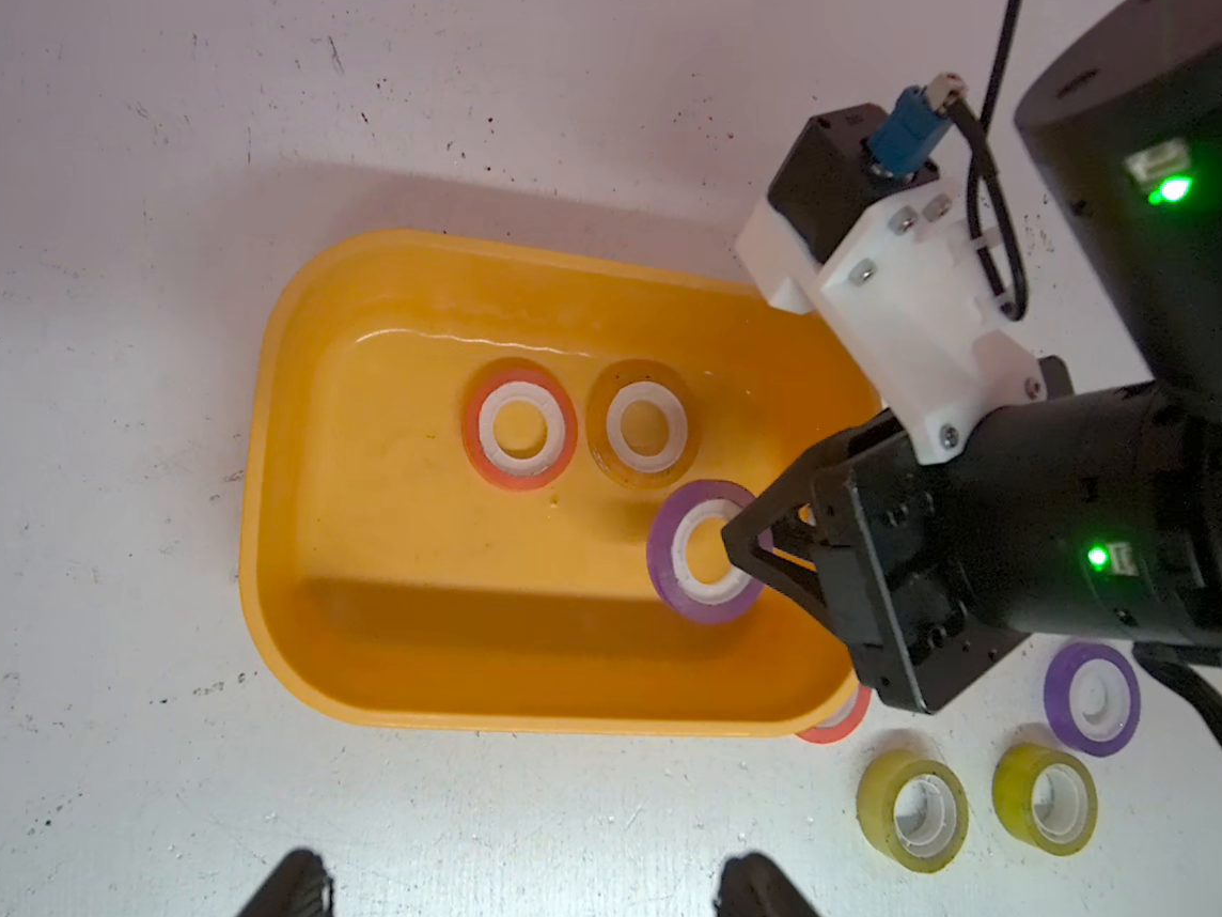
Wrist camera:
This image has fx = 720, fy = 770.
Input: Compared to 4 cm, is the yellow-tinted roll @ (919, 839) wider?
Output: Yep
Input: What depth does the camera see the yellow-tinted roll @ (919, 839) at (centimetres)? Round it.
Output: 34
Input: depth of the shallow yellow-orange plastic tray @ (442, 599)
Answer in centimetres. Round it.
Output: 32
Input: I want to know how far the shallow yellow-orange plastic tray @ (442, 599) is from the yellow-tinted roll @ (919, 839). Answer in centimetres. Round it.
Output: 25
